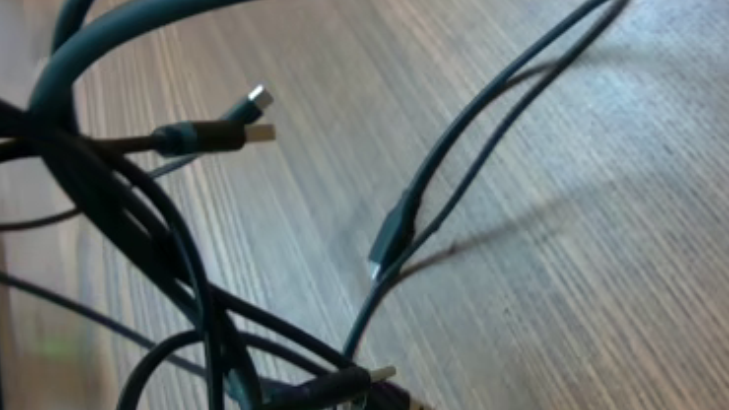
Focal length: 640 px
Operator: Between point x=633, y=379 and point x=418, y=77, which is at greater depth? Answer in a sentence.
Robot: Between point x=633, y=379 and point x=418, y=77, the object deeper in the scene is point x=418, y=77.
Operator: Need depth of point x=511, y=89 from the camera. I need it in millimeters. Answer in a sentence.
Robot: Point x=511, y=89 is at a depth of 263 mm.
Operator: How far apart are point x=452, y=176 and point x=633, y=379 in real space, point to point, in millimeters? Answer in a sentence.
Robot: As the crow flies, point x=452, y=176 to point x=633, y=379 is 108 mm.
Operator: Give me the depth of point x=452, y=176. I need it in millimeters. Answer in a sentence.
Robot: The camera depth at point x=452, y=176 is 268 mm.
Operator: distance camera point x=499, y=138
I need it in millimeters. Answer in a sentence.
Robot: Looking through the camera, point x=499, y=138 is about 259 mm away.
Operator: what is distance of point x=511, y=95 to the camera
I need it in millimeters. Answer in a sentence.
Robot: From the viewpoint of this photo, point x=511, y=95 is 262 mm away.
